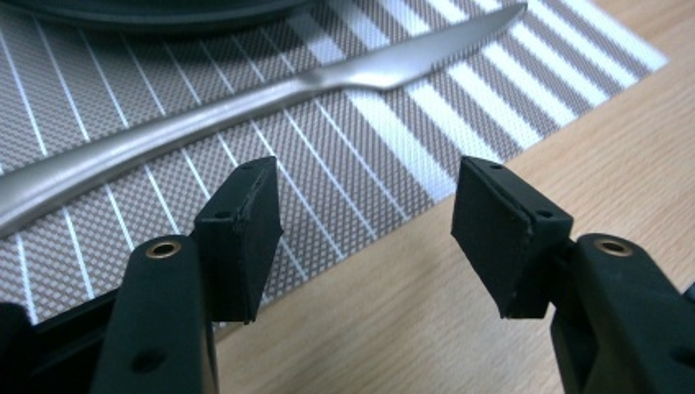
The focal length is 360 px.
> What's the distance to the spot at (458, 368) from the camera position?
10cm
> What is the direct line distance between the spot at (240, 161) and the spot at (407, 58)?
8cm
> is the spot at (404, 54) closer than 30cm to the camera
yes
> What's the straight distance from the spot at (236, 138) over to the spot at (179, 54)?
5cm
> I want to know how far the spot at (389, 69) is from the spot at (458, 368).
11cm
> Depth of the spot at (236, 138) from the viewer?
12cm
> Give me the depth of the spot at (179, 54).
14cm
